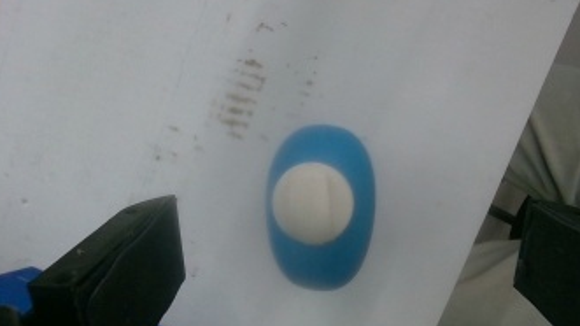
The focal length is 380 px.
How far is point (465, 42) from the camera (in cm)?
32.2
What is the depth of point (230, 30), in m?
0.345
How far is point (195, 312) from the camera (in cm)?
36.1
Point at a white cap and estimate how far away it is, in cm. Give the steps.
Position in the image: (312, 205)
Opposite edges: (312, 162), (312, 244)
Span in pixels = 244 - 162 = 82 px
Physical span ≈ 3.4 cm
Depth = focal length × physical span / span in pixels = 380 × 3.4 / 82 = 15.8 cm
